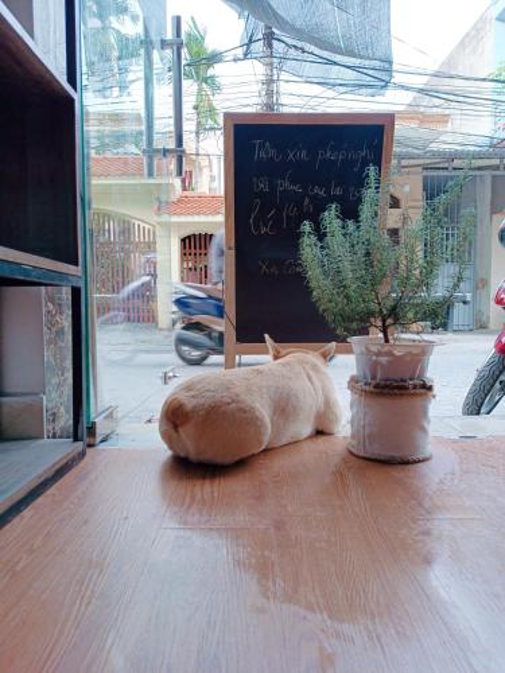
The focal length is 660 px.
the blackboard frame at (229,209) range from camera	2.36 metres
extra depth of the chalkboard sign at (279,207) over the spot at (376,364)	0.47 metres
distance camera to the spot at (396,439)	1.87 metres
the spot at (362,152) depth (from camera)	2.35 metres
